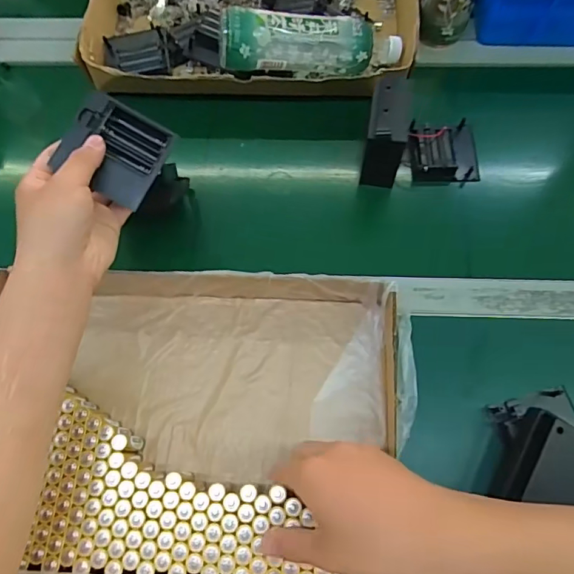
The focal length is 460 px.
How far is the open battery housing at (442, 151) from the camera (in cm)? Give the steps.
Edges: (405, 153), (476, 153)
True span ≈ 8.4 cm
Span in the image = 476 − 405 = 71 px
Distance = focal length × true span / span in the image = 460 × 8.4 / 71 = 54.4 cm
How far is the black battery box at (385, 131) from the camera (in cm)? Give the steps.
Edges: (396, 74), (378, 187)
True span ≈ 12.4 cm
Span in the image = √((396 − 378)² + (187 − 74)²) = 114 px
Distance = focal length × true span / span in the image = 460 × 12.4 / 114 = 50.0 cm
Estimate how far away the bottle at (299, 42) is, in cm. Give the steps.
Edges: (219, 38), (402, 51)
True span ≈ 22.1 cm
Span in the image = √((402 − 219)² + (51 − 38)²) = 183 px
Distance = focal length × true span / span in the image = 460 × 22.1 / 183 = 55.6 cm
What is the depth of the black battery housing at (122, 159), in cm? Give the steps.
Edges: (70, 127), (157, 177)
True span ≈ 8.7 cm
Span in the image = √((157 − 70)² + (177 − 127)²) = 100 px
Distance = focal length × true span / span in the image = 460 × 8.7 / 100 = 40.0 cm
